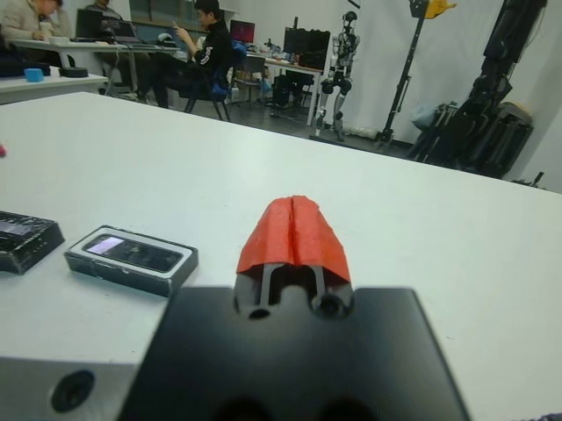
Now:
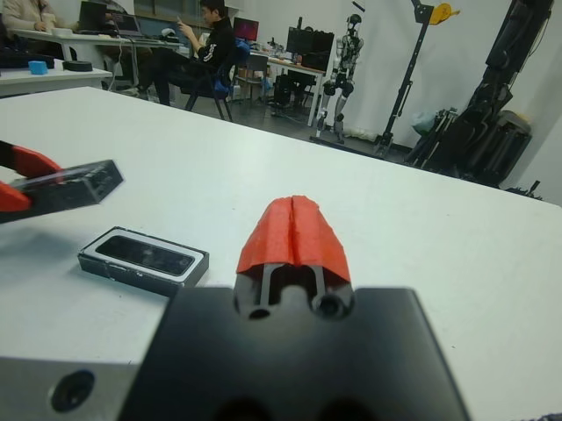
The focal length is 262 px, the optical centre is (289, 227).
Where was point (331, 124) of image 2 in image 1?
[330, 122]
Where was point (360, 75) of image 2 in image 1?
[358, 73]
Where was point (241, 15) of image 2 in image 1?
[238, 17]
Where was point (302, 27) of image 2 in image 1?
[298, 27]
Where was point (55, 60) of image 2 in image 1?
[51, 68]
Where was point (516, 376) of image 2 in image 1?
[519, 367]
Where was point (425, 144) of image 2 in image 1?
[426, 139]
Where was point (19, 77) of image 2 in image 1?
[15, 85]
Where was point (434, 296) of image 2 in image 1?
[431, 286]
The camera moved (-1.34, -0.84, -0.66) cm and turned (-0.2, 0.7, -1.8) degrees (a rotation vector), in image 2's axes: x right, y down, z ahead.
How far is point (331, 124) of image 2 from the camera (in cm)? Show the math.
In image 1: (330, 122)
Lens distortion: small
Corrected for the turn = (330, 122) rotated by (0.2, -0.7, 1.8) degrees = (330, 122)
Parallax in y = 122 − 124 = -2 px, too small to triangulate
Depth by eye ≈ 340.6 cm
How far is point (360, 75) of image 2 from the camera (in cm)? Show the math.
In image 1: (358, 73)
Lens distortion: small
Corrected for the turn = (358, 73) rotated by (0.2, -0.7, 1.8) degrees = (360, 74)
Parallax in y = 74 − 75 = -1 px, too small to triangulate
Depth by eye ≈ 314.1 cm
